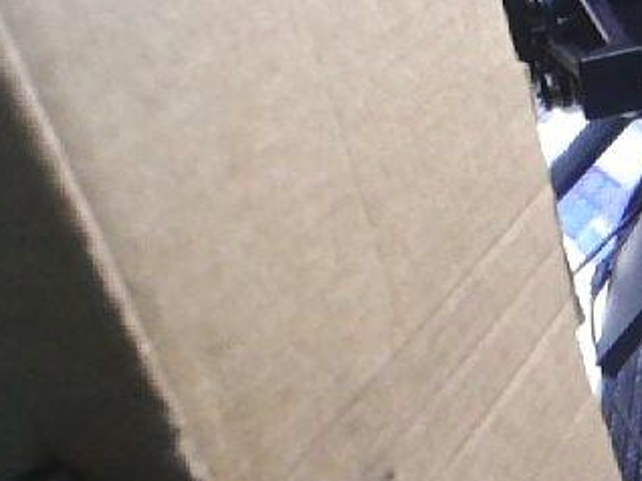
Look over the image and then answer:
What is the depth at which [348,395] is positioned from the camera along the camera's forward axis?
139 mm

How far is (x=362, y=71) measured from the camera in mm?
149

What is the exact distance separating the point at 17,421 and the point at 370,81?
70 millimetres

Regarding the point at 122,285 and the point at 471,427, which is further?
the point at 471,427

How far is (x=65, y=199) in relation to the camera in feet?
0.34

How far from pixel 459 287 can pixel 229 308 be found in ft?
0.19

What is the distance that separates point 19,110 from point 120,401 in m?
0.03

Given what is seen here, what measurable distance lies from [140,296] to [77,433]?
1.9cm

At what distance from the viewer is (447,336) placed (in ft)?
0.53

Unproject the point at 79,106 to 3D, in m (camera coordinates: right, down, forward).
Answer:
(-0.025, -0.014, 0.105)

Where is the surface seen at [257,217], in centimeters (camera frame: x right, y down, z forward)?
(-0.8, -0.3, 12.7)

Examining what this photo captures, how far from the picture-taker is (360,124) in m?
0.15

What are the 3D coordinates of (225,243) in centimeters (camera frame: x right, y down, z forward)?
(-1.2, 0.0, 12.1)

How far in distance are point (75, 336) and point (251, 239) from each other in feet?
0.09

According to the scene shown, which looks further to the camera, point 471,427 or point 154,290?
point 471,427

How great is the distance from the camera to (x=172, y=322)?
11.3 centimetres

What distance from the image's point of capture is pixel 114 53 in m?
0.11

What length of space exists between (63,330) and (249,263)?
0.03 metres

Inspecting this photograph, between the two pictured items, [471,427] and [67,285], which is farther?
[471,427]

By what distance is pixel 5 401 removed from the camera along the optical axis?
0.383 ft

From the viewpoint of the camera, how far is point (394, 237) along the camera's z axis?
0.500 ft
